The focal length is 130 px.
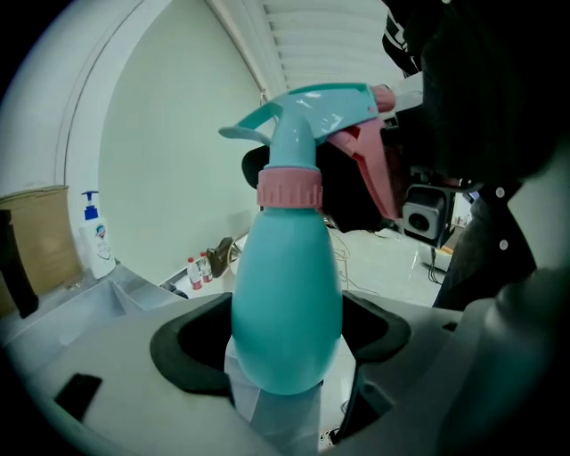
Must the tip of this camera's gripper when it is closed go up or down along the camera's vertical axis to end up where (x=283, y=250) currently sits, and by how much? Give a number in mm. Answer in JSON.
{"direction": "up", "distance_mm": 40}

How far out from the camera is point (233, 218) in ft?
4.41

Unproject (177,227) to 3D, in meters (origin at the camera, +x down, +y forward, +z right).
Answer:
(0.007, 0.681, -0.648)

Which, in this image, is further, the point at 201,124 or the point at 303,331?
the point at 201,124

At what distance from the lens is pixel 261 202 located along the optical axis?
79 millimetres

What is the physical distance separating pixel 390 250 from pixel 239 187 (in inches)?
121.85

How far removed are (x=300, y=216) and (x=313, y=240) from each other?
0.60 inches

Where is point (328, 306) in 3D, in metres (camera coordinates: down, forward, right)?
(0.050, 0.074, 0.026)

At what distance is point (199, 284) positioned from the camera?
0.70m

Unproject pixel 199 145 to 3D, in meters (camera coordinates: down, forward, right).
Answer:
(-0.558, 0.752, -0.590)

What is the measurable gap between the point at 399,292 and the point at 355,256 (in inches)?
38.30

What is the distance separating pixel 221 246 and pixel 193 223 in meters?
0.26

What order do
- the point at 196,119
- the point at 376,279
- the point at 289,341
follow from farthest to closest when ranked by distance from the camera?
the point at 376,279 > the point at 196,119 > the point at 289,341

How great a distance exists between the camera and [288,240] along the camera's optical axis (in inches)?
2.81

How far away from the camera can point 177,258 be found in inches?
27.11

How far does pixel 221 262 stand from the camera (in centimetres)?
91.1

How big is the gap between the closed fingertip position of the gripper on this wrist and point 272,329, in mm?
46

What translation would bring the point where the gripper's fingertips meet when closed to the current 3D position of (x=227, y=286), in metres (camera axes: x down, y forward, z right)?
(0.345, 0.695, -0.391)

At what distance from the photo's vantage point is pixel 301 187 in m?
0.07

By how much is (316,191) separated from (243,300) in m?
0.08

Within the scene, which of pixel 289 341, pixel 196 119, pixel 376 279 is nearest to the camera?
pixel 289 341

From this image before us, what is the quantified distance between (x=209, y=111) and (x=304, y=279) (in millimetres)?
1261

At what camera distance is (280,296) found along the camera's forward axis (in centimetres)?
6.8

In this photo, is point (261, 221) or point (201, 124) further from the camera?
point (201, 124)

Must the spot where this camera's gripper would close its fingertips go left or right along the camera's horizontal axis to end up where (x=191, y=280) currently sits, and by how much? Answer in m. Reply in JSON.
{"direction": "left", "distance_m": 0.551}

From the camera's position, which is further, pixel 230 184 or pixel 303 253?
pixel 230 184

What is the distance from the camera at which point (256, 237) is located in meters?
0.08
